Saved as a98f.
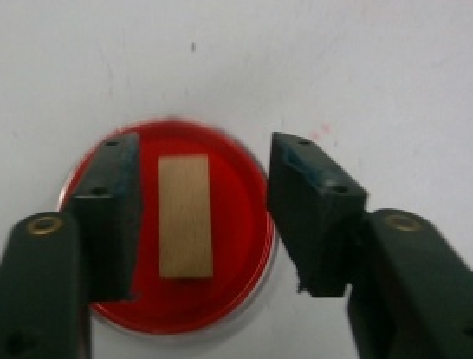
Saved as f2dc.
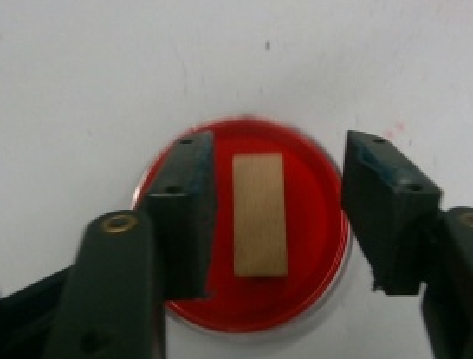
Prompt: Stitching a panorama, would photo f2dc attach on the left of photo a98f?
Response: Yes.

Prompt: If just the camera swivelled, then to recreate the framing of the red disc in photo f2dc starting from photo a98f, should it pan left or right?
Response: Left.

